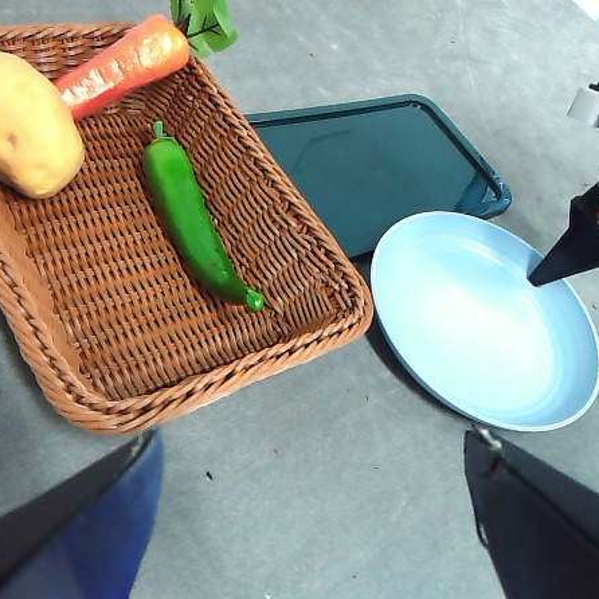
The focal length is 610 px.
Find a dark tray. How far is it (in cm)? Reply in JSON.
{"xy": [380, 161], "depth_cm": 56.0}
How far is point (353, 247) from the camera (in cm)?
48.4
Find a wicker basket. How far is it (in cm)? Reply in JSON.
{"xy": [36, 337], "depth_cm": 28.7}
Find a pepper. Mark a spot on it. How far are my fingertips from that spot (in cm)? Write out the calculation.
Where the fingertips would meet: at (316, 446), depth: about 13.3 cm
Pepper: at (196, 218), depth: about 39.3 cm
Ahead = object depth - fingertip depth = 39.3 - 13.3 = 26.0 cm
Right of the fingertips: about -7.7 cm
Down from the fingertips: about -9.5 cm
Distance = sqrt(ahead^2 + right^2 + down^2) = sqrt(26.0^2 + (-7.7)^2 + (-9.5)^2) = 28.7 cm
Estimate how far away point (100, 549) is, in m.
0.099
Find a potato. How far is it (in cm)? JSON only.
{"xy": [10, 118], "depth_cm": 34.6}
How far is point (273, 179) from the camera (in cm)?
40.9
